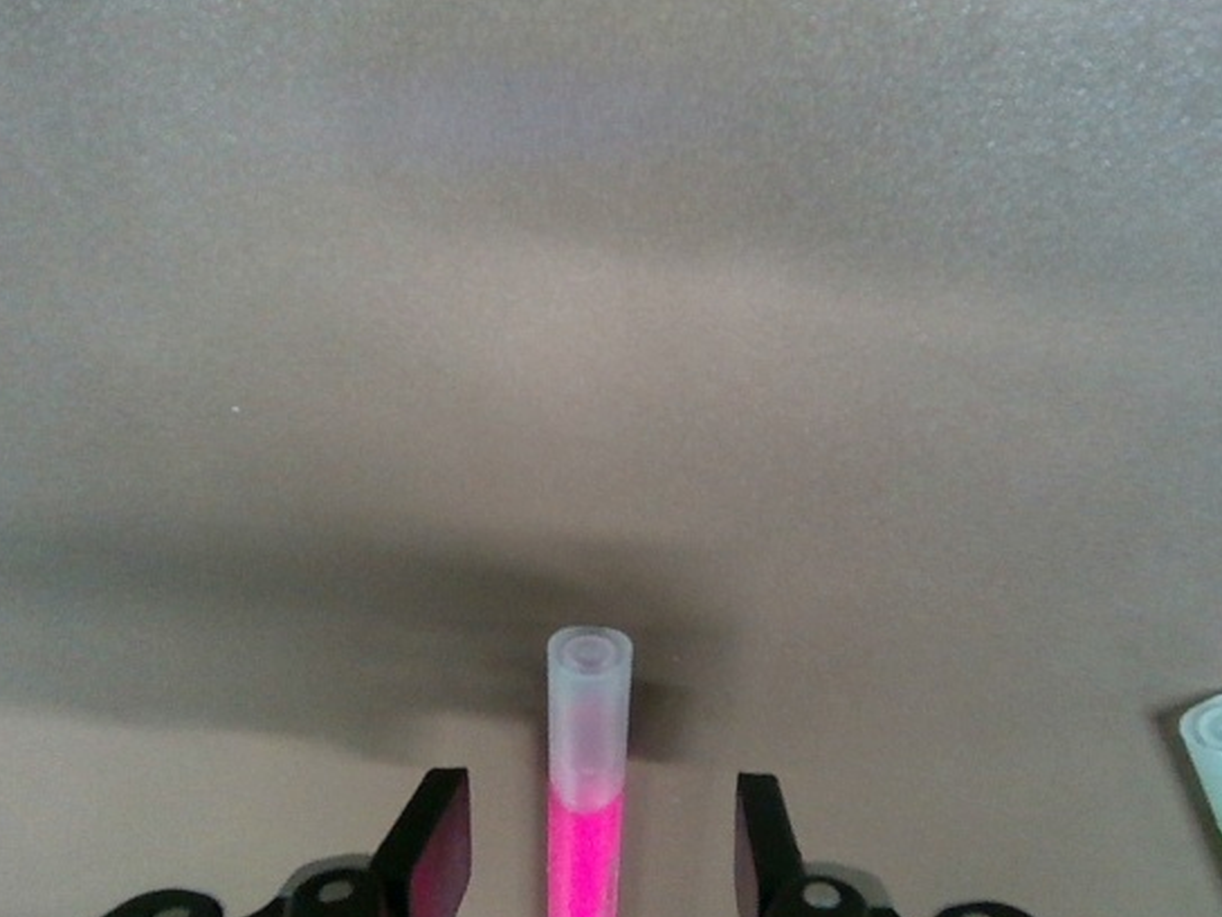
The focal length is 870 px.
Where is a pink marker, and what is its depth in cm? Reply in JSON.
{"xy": [589, 659], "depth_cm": 15.3}
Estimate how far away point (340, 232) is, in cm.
12.2
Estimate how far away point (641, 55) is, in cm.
11.1
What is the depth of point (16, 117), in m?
0.11
